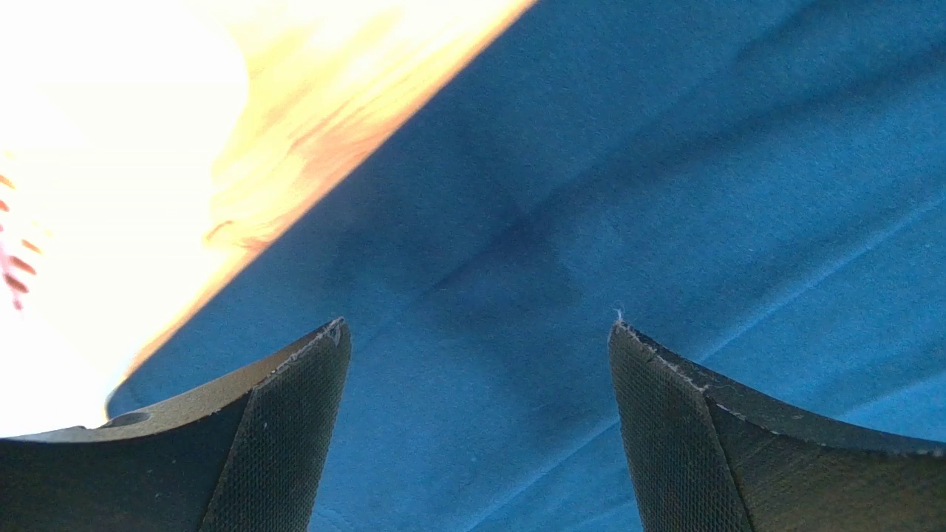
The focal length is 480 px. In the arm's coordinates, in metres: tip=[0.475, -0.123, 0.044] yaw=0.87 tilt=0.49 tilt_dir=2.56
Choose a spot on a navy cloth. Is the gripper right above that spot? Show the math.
Navy cloth: at (668, 167)
Spot straight below the gripper: (483, 292)
Gap right in the picture: about 0.059 m
Gap up in the picture: about 0.047 m
Picture right, in the arm's axes = (cos(yaw), sin(yaw)) = (cos(0.87), sin(0.87)) = (0.645, 0.764)
Picture up, in the arm's axes = (-sin(yaw), cos(yaw)) = (-0.764, 0.645)
Move = gap right * picture right + gap up * picture up = 0.059 * (0.645, 0.764) + 0.047 * (-0.764, 0.645) = (0.002, 0.075) m
New position = tip + move = (0.475, -0.123) + (0.002, 0.075) = (0.477, -0.048) m
Length of the move = sqrt(0.002^2 + 0.075^2) = 0.075 m
Lined up (within 0.02 m)? 0.075 >= 0.02, so no
